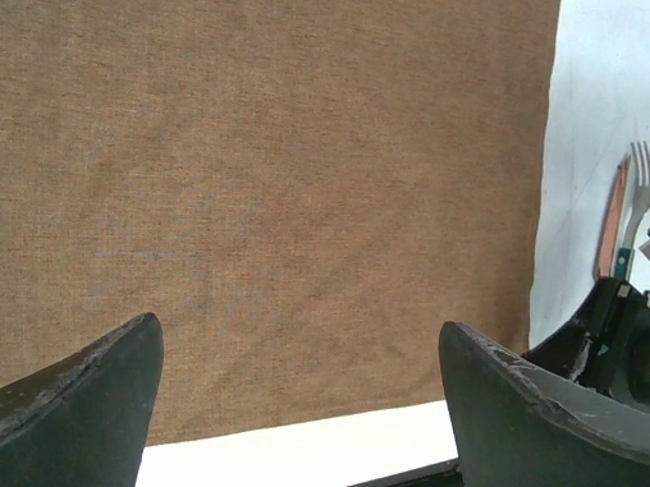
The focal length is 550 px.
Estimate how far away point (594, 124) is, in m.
0.486
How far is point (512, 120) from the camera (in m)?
0.440
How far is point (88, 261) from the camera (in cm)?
30.9
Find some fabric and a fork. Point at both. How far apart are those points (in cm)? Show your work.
Fabric: pixel (218, 142), depth ≈ 33.4 cm
Fork: pixel (644, 155), depth ≈ 52.4 cm
Difference across the image ≈ 38.1 cm
Depth difference = 52.4 - 33.4 = 19.0 cm
Distance = √(difference across the image² + depth difference²) = √(38.1² + 19.0²) = 42.6 cm
